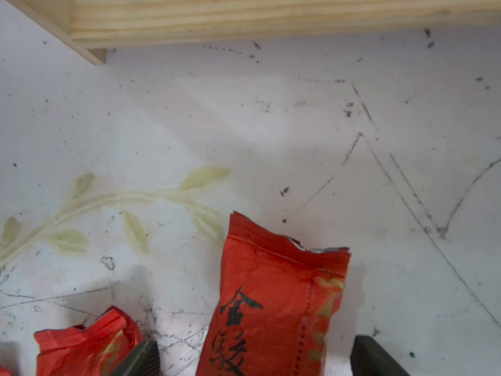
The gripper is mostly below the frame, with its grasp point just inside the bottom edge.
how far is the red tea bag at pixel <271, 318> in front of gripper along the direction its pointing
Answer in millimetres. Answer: 11 mm
